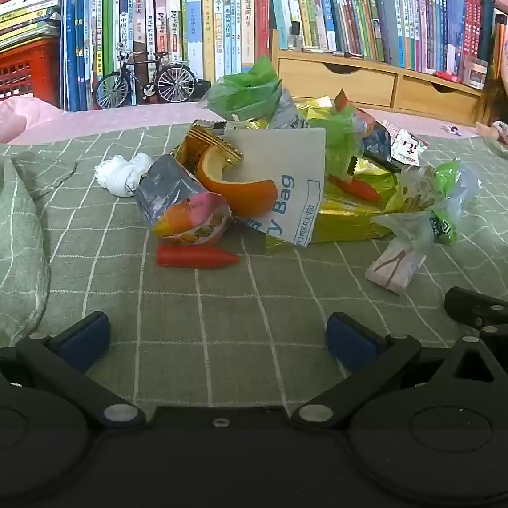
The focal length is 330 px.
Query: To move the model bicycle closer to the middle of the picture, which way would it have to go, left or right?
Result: right
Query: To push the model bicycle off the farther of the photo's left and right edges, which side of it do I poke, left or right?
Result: left
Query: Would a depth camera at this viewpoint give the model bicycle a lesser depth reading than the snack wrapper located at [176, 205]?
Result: no
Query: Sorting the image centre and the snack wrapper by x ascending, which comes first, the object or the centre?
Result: the object
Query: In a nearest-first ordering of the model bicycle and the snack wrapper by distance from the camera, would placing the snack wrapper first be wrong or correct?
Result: correct
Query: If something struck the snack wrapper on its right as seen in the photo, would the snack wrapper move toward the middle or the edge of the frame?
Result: the edge
